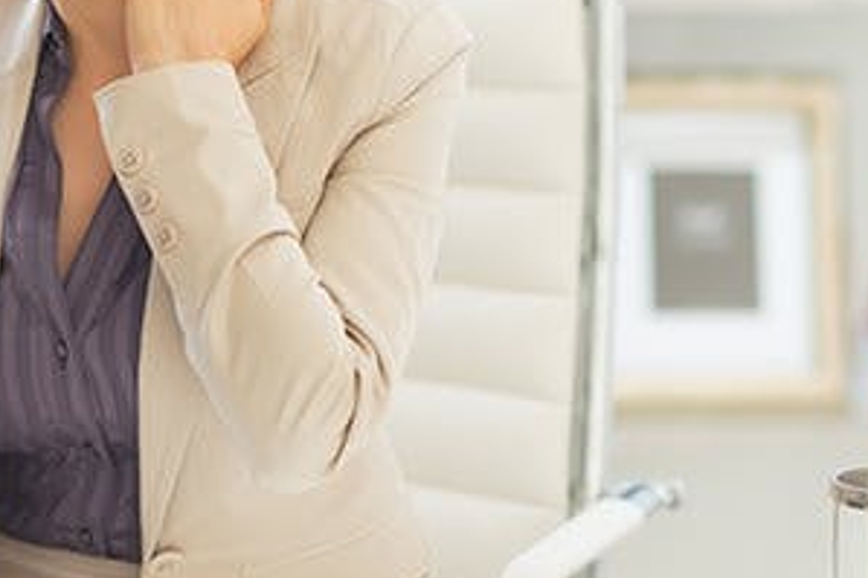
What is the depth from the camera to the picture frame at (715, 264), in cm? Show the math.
Edge pixels: (725, 75), (725, 411)
Physical span across the view ≈ 35.6 cm
Span in pixels = 411 − 75 = 336 px
Focal length ≈ 3200 px
Depth = focal length × physical span ÷ span in pixels = 3200 × 35.6 ÷ 336 = 339.0 cm
